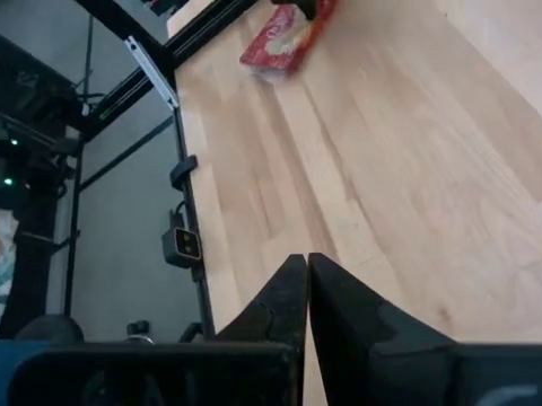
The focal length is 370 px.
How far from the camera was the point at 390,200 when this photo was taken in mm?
396

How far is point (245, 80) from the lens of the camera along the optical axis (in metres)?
0.61

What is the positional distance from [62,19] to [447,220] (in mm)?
4355

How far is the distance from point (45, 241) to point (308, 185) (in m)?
2.43

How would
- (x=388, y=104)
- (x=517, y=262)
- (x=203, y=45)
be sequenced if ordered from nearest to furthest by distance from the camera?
1. (x=517, y=262)
2. (x=388, y=104)
3. (x=203, y=45)

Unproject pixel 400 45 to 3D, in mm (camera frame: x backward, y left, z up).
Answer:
(-461, -162, 198)

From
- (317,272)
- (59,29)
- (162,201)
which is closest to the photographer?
(317,272)

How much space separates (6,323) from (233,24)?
2.05 meters

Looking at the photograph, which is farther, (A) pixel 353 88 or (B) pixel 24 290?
(B) pixel 24 290

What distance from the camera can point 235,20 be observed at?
2.256 feet

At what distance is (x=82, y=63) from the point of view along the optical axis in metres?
3.17

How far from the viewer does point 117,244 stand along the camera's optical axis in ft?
6.80

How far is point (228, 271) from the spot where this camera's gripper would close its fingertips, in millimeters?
384

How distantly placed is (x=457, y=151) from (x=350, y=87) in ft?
0.55

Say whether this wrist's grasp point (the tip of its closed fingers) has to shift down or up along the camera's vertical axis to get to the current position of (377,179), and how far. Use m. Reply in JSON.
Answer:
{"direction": "up", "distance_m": 0.045}

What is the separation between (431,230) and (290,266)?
308 mm

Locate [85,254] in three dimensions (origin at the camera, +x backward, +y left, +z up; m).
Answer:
(-2.223, 1.136, -0.314)

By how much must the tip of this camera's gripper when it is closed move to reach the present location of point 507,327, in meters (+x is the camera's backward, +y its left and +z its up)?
(-0.191, -0.185, -0.083)

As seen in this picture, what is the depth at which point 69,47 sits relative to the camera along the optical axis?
334.3 centimetres

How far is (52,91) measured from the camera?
0.73 m

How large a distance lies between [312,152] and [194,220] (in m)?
0.20

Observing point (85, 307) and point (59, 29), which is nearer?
point (85, 307)

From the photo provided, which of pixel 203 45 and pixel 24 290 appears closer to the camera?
pixel 203 45

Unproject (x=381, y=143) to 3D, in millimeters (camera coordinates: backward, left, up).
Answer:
(-427, -128, 69)

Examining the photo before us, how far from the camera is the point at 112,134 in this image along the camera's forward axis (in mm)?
2587

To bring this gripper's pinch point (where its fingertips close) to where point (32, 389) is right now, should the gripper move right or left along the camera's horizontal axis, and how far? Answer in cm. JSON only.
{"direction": "left", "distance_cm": 3.4}

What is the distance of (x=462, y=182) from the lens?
362 mm
